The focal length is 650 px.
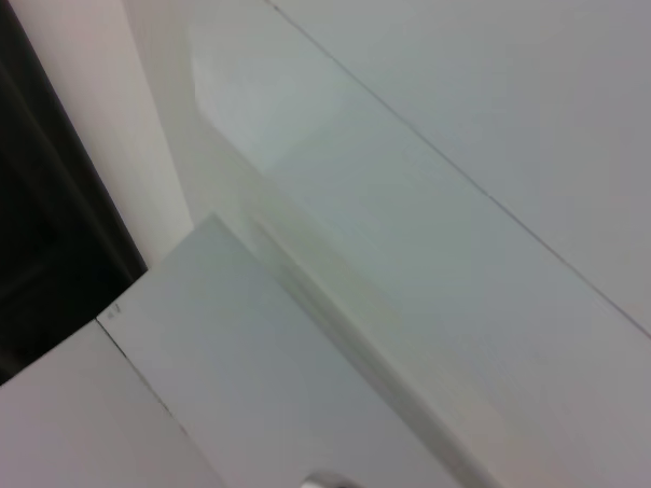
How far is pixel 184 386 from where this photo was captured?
1.296 metres

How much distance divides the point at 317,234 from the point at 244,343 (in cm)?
38.6

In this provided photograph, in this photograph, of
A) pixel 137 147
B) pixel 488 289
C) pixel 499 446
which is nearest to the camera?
pixel 488 289

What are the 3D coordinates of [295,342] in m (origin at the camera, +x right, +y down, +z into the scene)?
(-0.058, 0.191, 1.271)

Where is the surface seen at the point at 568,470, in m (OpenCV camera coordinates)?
(0.312, 0.291, 0.836)

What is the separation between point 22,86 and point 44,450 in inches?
41.43

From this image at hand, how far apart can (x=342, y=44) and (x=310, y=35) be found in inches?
1.86

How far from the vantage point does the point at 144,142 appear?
1.452 metres

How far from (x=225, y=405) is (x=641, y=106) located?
102.8 centimetres

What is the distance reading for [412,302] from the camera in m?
0.886

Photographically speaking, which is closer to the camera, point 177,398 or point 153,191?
point 177,398

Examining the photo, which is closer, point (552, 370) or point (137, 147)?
point (552, 370)

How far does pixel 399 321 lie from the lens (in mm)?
968

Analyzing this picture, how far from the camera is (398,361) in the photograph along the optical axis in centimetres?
108.5

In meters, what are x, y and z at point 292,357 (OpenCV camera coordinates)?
(-0.064, 0.220, 1.268)

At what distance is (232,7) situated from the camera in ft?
2.463

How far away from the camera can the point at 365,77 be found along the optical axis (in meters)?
0.632

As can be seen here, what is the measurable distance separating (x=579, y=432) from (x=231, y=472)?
0.726 meters

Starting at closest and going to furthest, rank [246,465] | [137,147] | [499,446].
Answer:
[499,446] → [246,465] → [137,147]

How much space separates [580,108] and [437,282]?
0.366 m

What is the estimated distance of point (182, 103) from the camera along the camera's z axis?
1.101 m

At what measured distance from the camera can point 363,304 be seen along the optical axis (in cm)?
104.3

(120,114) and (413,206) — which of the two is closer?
(413,206)
